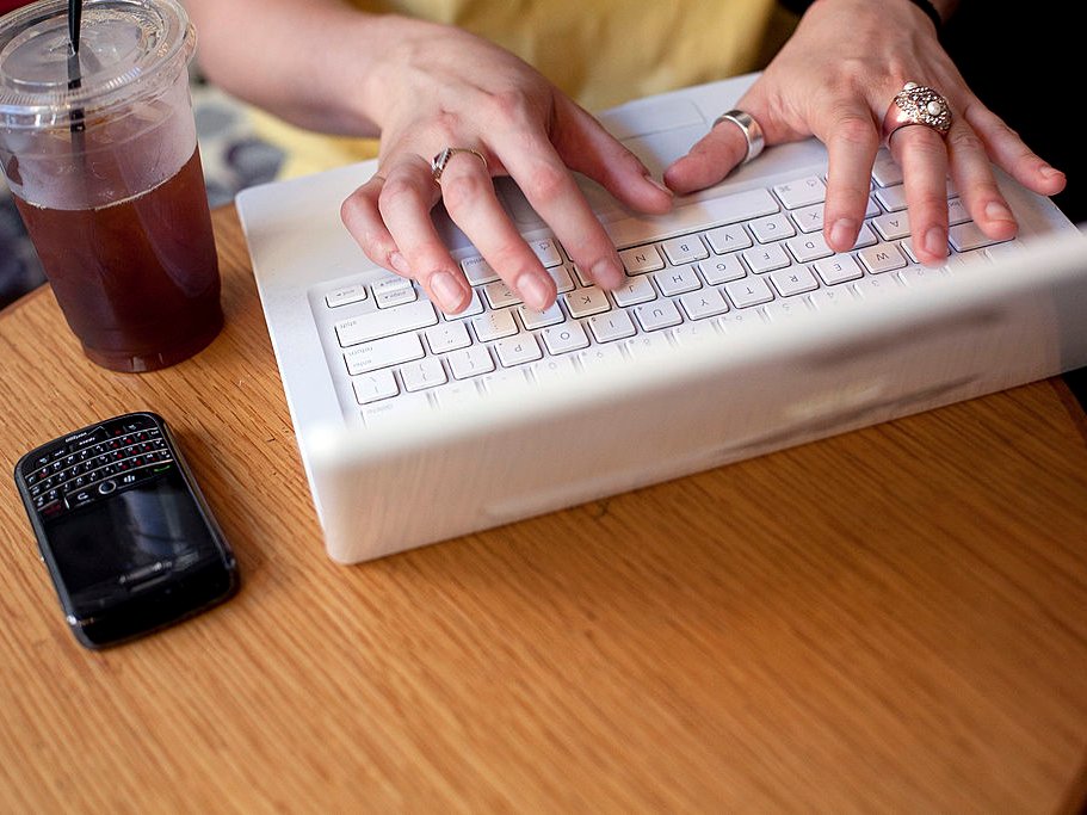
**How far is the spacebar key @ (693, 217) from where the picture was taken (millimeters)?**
689 mm

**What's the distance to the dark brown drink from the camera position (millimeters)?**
653 mm

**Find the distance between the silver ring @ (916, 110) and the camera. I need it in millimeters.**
720 mm

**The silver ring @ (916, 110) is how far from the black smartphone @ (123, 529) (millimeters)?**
397 mm

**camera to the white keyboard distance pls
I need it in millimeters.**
644 mm

